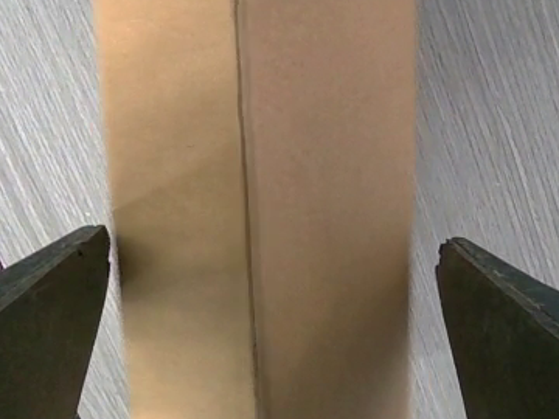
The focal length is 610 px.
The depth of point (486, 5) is 0.29 metres.
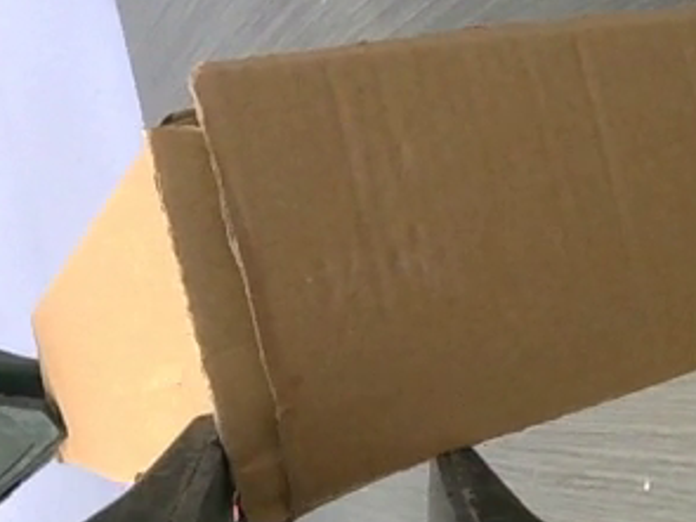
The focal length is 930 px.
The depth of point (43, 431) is 0.33 metres.
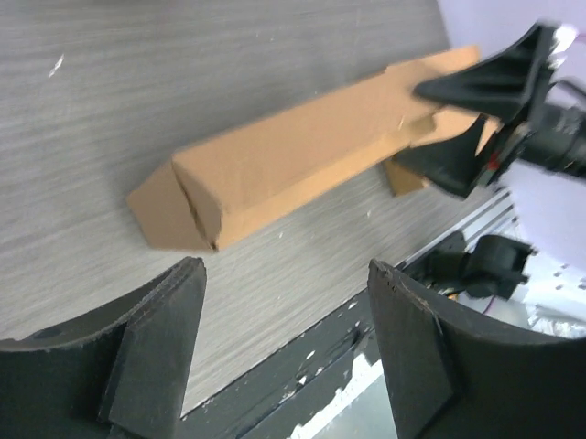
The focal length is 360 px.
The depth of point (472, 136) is 0.38 metres.
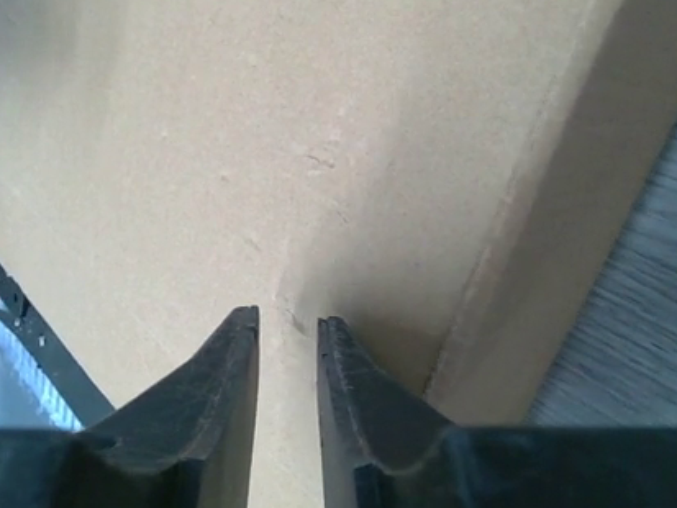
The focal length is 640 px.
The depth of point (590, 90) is 0.11 metres.
